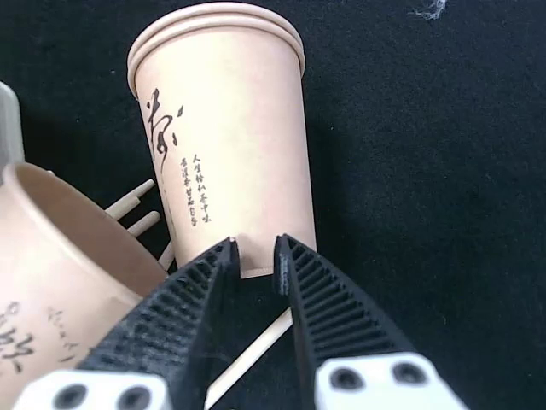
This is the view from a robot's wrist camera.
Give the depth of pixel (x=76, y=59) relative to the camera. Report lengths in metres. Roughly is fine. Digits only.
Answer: 0.21
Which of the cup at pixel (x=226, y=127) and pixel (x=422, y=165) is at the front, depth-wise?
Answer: cup at pixel (x=226, y=127)
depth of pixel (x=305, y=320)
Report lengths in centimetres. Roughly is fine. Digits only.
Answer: 9
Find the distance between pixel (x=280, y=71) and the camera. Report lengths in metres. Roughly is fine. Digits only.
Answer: 0.13
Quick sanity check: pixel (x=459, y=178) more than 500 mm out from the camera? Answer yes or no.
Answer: No
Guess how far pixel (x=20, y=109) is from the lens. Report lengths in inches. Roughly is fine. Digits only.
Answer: 8
